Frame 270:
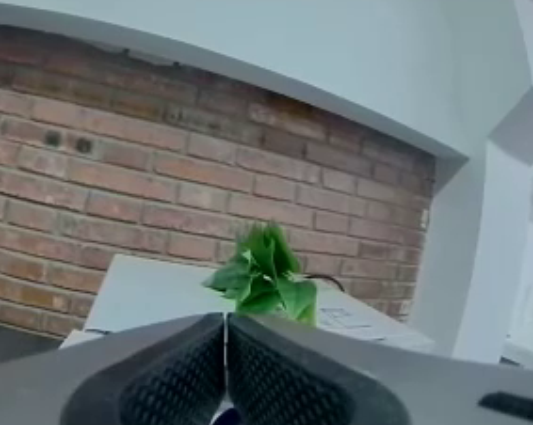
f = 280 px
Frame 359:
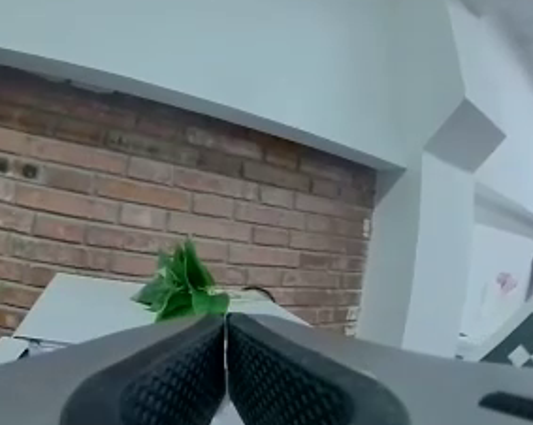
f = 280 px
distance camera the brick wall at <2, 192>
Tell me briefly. The camera is 47.0 cm from the brick wall at <2, 192>.
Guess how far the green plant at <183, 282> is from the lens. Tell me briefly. It's about 38.9 cm away.
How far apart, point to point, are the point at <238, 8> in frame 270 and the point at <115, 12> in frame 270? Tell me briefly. Estimated: 24.5 cm.
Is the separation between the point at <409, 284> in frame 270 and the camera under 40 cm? no
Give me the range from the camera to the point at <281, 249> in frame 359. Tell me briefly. Around 85.1 cm.
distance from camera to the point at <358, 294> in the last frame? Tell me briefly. I'd estimate 102.7 cm.
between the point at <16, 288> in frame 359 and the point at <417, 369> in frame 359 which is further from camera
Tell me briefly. The point at <16, 288> in frame 359 is farther.
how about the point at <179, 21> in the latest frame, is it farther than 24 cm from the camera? yes
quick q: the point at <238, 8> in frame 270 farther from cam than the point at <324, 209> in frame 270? no
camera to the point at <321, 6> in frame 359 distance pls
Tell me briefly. 75.0 cm or so.
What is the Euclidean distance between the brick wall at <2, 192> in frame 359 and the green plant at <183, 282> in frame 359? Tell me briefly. I'd say 48.9 cm.
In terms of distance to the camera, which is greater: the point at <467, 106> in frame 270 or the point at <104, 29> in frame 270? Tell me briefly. I'd go with the point at <467, 106> in frame 270.
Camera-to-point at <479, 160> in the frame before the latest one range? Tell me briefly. Close to 81.3 cm.
